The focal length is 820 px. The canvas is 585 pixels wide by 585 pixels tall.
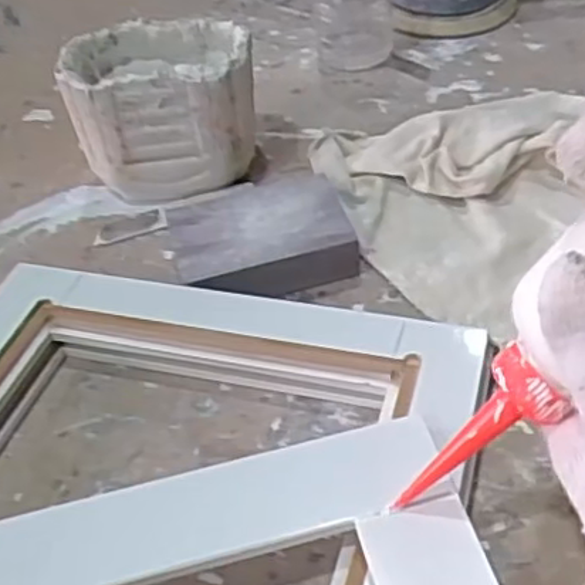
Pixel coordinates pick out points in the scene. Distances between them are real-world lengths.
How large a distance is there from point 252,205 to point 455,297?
0.419 feet

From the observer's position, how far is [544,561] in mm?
325

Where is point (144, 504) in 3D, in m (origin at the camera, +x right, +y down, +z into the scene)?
(-0.057, 0.081, 0.321)

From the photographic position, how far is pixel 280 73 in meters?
0.64

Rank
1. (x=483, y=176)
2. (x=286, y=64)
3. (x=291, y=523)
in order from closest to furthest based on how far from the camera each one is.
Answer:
(x=291, y=523) < (x=483, y=176) < (x=286, y=64)

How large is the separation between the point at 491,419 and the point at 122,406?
0.649 ft

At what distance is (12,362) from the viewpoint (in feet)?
1.36

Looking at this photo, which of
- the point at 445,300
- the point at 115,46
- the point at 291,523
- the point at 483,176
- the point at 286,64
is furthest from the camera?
the point at 286,64

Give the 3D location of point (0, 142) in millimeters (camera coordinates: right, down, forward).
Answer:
(-214, -110, 611)

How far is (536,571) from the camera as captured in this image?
323 millimetres

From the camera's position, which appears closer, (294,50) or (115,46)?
(115,46)

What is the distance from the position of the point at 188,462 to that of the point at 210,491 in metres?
0.06

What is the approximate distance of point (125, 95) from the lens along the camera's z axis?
0.48 metres

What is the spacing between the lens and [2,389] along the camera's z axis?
405 mm

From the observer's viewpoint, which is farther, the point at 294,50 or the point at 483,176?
the point at 294,50

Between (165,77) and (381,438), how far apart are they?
25.6 cm

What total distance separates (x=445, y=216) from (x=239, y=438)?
0.611ft

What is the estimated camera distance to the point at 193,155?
1.652 feet

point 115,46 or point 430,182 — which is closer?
point 430,182

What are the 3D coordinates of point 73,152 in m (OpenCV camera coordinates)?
(-0.154, -0.099, 0.585)

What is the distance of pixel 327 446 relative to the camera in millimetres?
332

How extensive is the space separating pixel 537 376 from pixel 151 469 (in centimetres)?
19.0

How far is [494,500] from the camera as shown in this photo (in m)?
0.35
